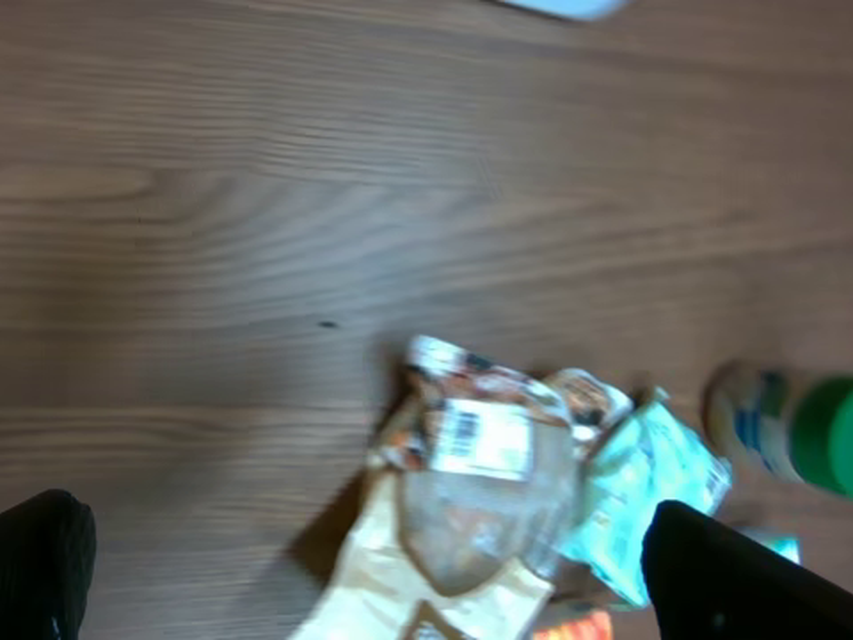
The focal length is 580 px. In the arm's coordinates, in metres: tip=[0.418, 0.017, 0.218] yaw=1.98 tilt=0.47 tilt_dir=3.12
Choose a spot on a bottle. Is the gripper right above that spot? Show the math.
Bottle: at (821, 427)
Spot straight below the gripper: (275, 370)
Offset right in the picture ~ 0.278 m
Offset up in the picture ~ -0.025 m
Picture right, in the arm's axes = (cos(yaw), sin(yaw)) = (cos(1.98), sin(1.98)) = (-0.398, 0.917)
Picture up, in the arm's axes = (-sin(yaw), cos(yaw)) = (-0.917, -0.398)
Move = offset right * picture right + offset up * picture up = 0.278 * (-0.398, 0.917) + (-0.025) * (-0.917, -0.398) = (-0.088, 0.265) m
Goal = tip + move = (0.418, 0.017) + (-0.088, 0.265) = (0.330, 0.282) m
Length of the move = sqrt((-0.088)**2 + 0.265**2) = 0.279 m
Lined up (within 0.02 m)? 0.279 >= 0.02, so no
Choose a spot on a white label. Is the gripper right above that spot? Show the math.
White label: at (487, 427)
Spot straight below the gripper: (275, 370)
Offset right in the picture ~ 0.102 m
Offset up in the picture ~ -0.024 m
Picture right, in the arm's axes = (cos(yaw), sin(yaw)) = (cos(1.98), sin(1.98)) = (-0.398, 0.917)
Picture up, in the arm's axes = (-sin(yaw), cos(yaw)) = (-0.917, -0.398)
Move = offset right * picture right + offset up * picture up = 0.102 * (-0.398, 0.917) + (-0.024) * (-0.917, -0.398) = (-0.019, 0.103) m
Goal = tip + move = (0.418, 0.017) + (-0.019, 0.103) = (0.399, 0.120) m
Length of the move = sqrt((-0.019)**2 + 0.103**2) = 0.105 m
Lined up (within 0.02 m)? 0.105 >= 0.02, so no
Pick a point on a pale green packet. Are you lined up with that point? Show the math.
Pale green packet: at (653, 464)
Spot straight below the gripper: (275, 370)
Offset right in the picture ~ 0.223 m
Offset up in the picture ~ -0.057 m
Picture right, in the arm's axes = (cos(yaw), sin(yaw)) = (cos(1.98), sin(1.98)) = (-0.398, 0.917)
Picture up, in the arm's axes = (-sin(yaw), cos(yaw)) = (-0.917, -0.398)
Move = offset right * picture right + offset up * picture up = 0.223 * (-0.398, 0.917) + (-0.057) * (-0.917, -0.398) = (-0.036, 0.227) m
Goal = tip + move = (0.418, 0.017) + (-0.036, 0.227) = (0.382, 0.244) m
Length of the move = sqrt((-0.036)**2 + 0.227**2) = 0.230 m
Lined up (within 0.02 m)? 0.230 >= 0.02, so no
